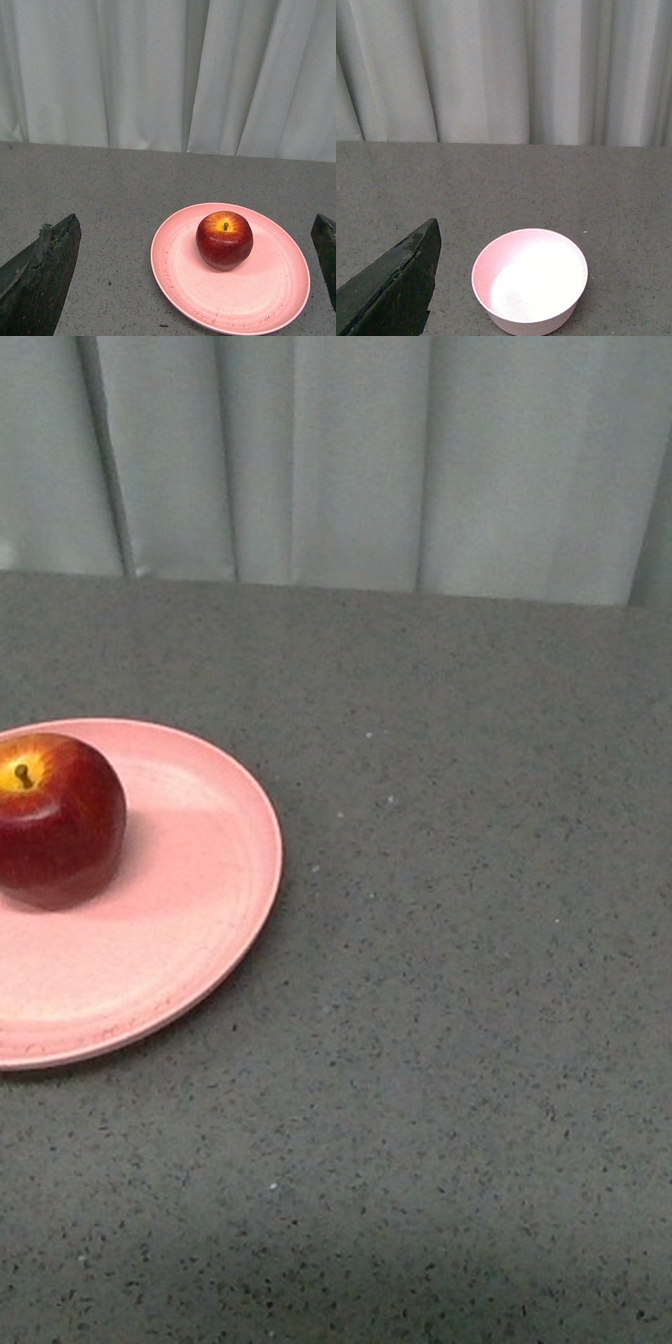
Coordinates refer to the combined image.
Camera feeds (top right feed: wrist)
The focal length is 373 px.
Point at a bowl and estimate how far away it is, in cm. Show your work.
Pixel: (529, 282)
Opposite edges: (491, 318), (570, 239)
Size in the image = √((570 - 491)² + (318 - 239)²) = 112 px
Real size ≈ 12.2 cm
Distance = focal length × real size / size in the image = 373 × 12.2 / 112 = 40.6 cm
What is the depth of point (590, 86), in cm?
67.0
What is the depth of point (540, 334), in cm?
37.3
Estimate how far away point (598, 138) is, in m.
0.75
